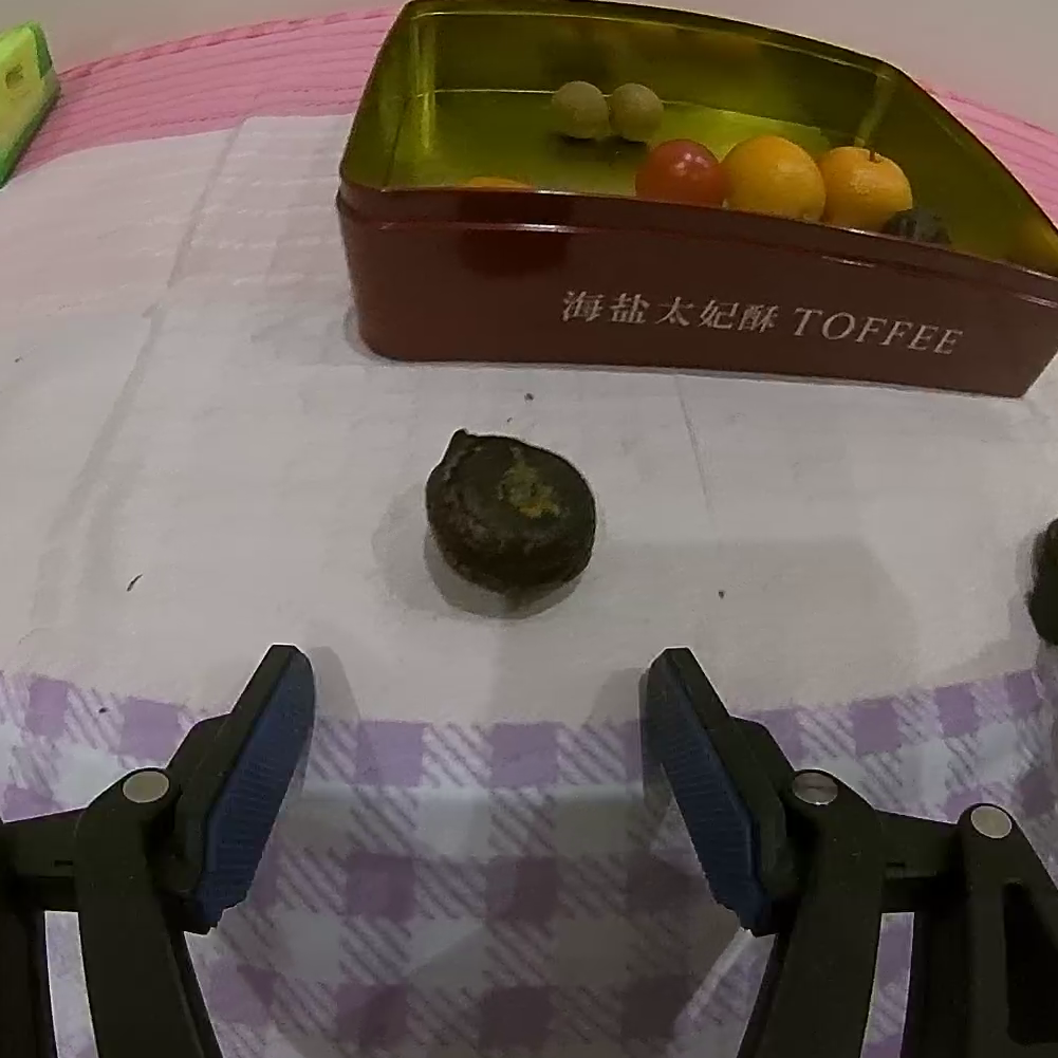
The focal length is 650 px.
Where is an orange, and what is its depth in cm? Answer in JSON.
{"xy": [769, 174], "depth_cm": 17.9}
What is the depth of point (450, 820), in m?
0.106
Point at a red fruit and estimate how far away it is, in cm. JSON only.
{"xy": [682, 169], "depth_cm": 17.9}
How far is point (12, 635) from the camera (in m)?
0.121
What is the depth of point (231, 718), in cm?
8.9
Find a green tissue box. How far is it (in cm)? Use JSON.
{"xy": [12, 79], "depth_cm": 23.5}
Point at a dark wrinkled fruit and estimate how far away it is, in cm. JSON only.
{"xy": [512, 513], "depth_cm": 11.7}
